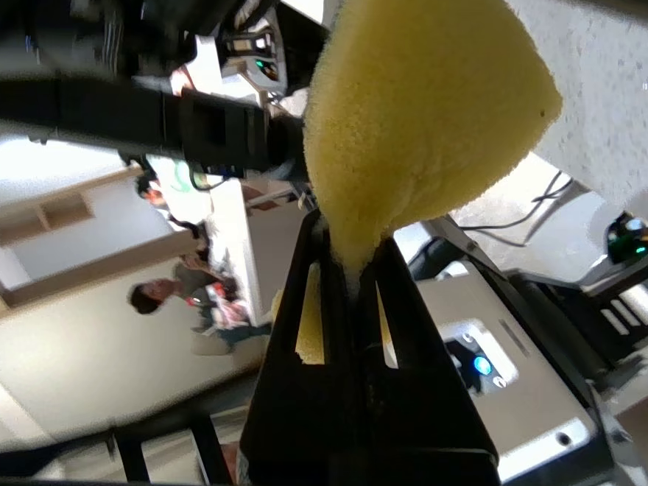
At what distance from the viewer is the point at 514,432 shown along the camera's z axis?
384mm

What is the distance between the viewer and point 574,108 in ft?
0.984

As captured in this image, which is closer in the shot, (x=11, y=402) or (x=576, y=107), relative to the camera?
(x=576, y=107)

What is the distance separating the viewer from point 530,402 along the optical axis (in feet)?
1.324

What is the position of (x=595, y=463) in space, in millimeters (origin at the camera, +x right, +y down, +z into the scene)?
(225, 184, 404)

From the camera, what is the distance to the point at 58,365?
11.330ft

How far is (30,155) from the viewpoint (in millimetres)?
2628

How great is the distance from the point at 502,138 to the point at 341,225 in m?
0.037

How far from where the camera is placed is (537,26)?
0.992ft

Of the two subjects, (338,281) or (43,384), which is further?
(43,384)

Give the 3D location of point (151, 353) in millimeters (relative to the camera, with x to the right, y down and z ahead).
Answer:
(-1369, 874, 3675)

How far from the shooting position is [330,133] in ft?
0.314

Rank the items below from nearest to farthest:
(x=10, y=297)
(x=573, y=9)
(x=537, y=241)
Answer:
(x=573, y=9), (x=537, y=241), (x=10, y=297)

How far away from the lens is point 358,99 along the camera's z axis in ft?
0.306

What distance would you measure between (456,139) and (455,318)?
34.9cm

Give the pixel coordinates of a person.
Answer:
[168, 290]

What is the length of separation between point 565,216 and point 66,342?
3.424 metres

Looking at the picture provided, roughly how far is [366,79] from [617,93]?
245 millimetres
